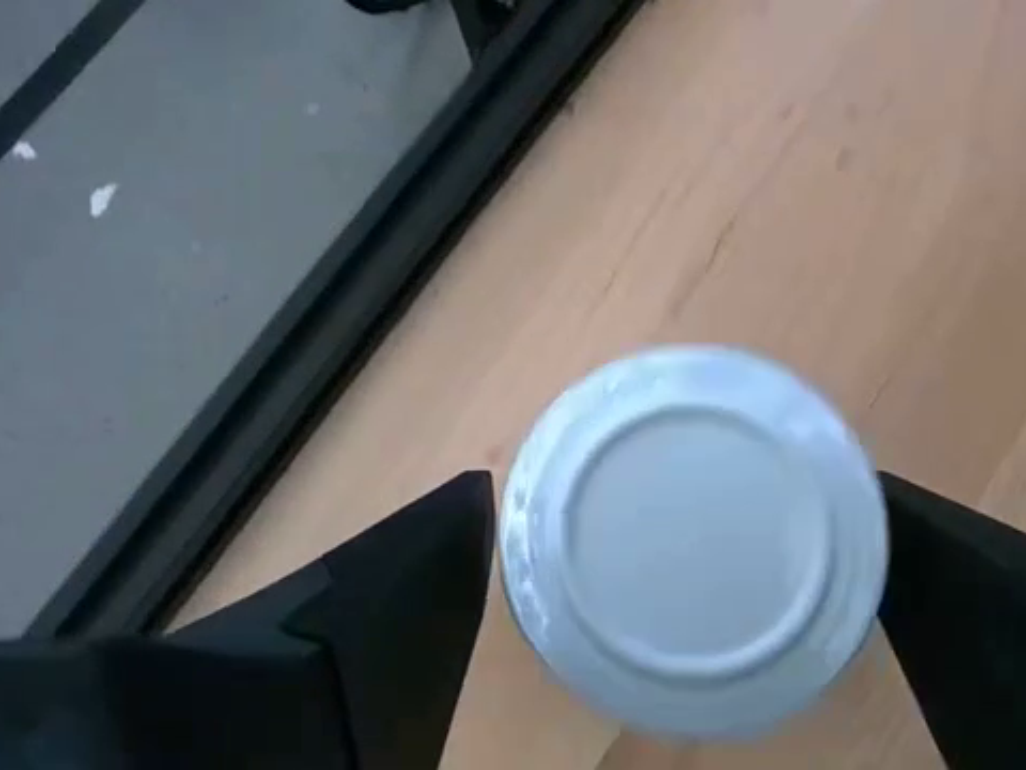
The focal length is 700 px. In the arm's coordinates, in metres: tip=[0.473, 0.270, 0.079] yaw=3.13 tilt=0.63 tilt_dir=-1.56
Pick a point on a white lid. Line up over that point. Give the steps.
White lid: pixel (693, 533)
Spot straight below the gripper: (672, 513)
Error right in the image ≈ 0.000 m
Error up in the image ≈ -0.006 m
Image right, in the arm's axes = (cos(yaw), sin(yaw)) = (cos(3.13), sin(3.13)) = (-1.000, 0.012)
Image up, in the arm's axes = (-sin(yaw), cos(yaw)) = (-0.012, -1.000)
Move = error right * image right + error up * image up = 0.000 * (-1.000, 0.012) + (-0.006) * (-0.012, -1.000) = (0.000, 0.006) m
New position = tip + move = (0.473, 0.270) + (0.000, 0.006) = (0.473, 0.276) m
Length of the move = sqrt(0.000^2 + 0.006^2) = 0.006 m
Lined up before the move (within 0.02 m)? 0.006 < 0.02, so yes
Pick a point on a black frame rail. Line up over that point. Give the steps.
Black frame rail: pixel (347, 321)
Spot straight below the gripper: (672, 513)
Error right in the image ≈ -0.078 m
Error up in the image ≈ 0.053 m
Image right, in the arm's axes = (cos(yaw), sin(yaw)) = (cos(3.13), sin(3.13)) = (-1.000, 0.012)
Image up, in the arm's axes = (-sin(yaw), cos(yaw)) = (-0.012, -1.000)
Move = error right * image right + error up * image up = -0.078 * (-1.000, 0.012) + 0.053 * (-0.012, -1.000) = (0.077, -0.054) m
New position = tip + move = (0.473, 0.270) + (0.077, -0.054) = (0.550, 0.216) m
Length of the move = sqrt(0.077^2 + (-0.054)^2) = 0.094 m
Lined up before the move (within 0.02 m)? 0.094 >= 0.02, so no
